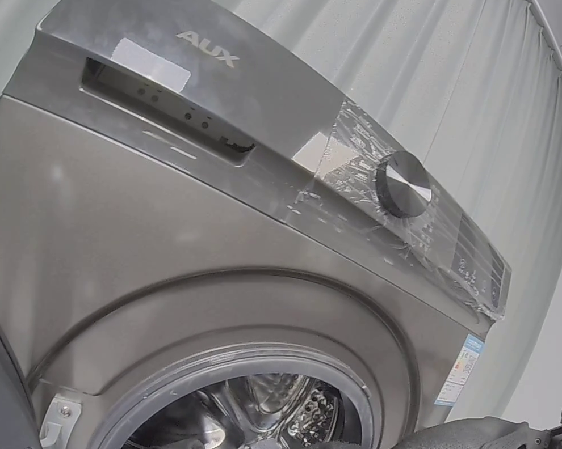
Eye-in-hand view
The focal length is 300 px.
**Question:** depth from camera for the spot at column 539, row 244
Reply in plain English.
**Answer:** The camera sees the spot at column 539, row 244 at a depth of 1490mm.

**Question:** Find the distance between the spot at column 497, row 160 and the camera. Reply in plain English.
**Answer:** The distance from the camera to the spot at column 497, row 160 is 1178mm.

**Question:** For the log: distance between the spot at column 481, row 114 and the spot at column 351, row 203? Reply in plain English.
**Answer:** Straight-line distance, the spot at column 481, row 114 to the spot at column 351, row 203: 1272mm.

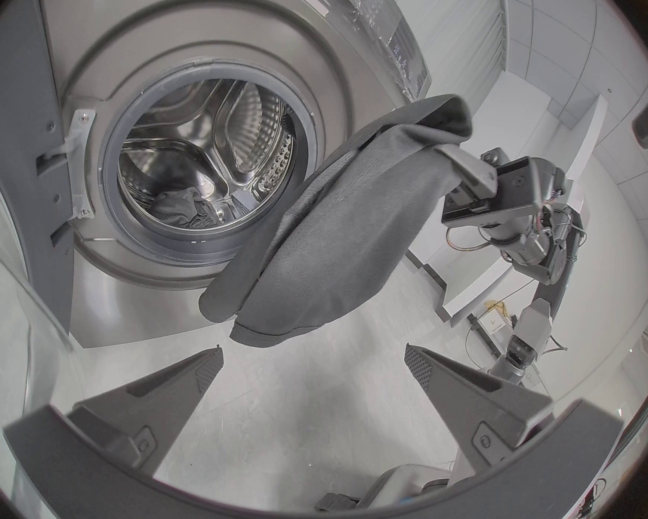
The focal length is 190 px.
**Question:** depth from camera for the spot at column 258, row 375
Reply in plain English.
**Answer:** The camera sees the spot at column 258, row 375 at a depth of 506mm.

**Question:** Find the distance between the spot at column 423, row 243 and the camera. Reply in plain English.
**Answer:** The distance from the camera to the spot at column 423, row 243 is 2306mm.

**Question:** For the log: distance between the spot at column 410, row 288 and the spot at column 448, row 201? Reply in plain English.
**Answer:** Straight-line distance, the spot at column 410, row 288 to the spot at column 448, row 201: 1743mm.

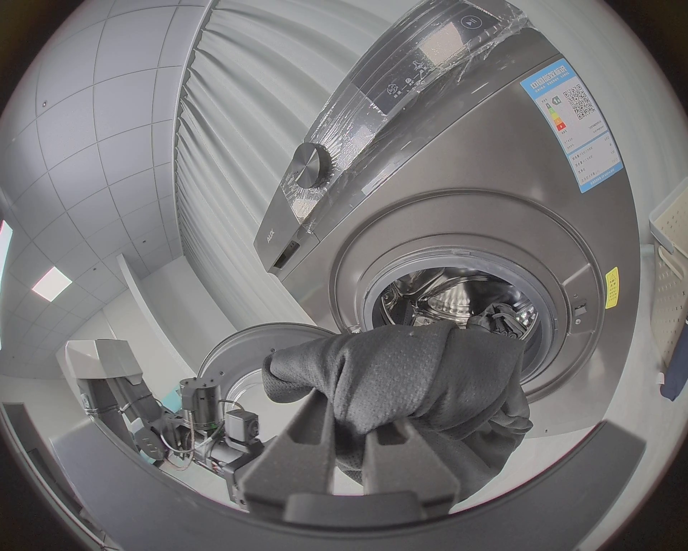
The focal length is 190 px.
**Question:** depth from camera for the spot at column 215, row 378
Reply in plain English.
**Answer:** The camera sees the spot at column 215, row 378 at a depth of 312mm.

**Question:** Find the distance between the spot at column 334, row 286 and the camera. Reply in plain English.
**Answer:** The distance from the camera to the spot at column 334, row 286 is 349mm.

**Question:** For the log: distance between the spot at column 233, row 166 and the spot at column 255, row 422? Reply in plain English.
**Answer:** Straight-line distance, the spot at column 233, row 166 to the spot at column 255, row 422: 1417mm.

